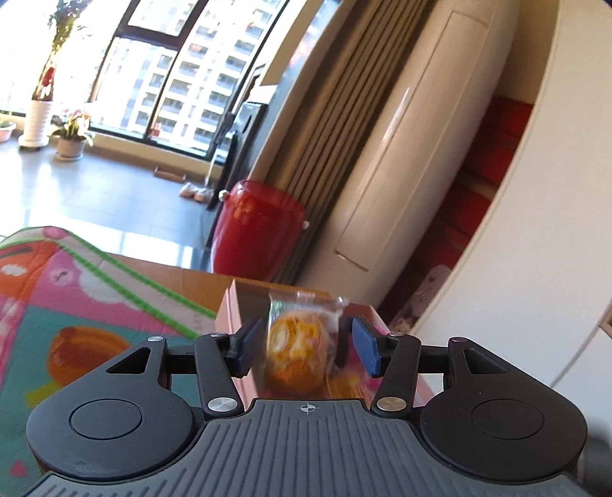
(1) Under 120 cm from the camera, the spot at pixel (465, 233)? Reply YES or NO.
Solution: YES
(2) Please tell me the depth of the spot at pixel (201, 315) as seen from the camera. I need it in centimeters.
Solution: 31.1 cm
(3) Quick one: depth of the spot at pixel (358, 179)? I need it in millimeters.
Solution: 949 mm
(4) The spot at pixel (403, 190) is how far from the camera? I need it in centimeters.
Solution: 85.4 cm
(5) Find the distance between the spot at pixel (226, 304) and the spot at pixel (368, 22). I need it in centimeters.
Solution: 104.8 cm
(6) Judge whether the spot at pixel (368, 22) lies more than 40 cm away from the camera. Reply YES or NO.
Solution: YES
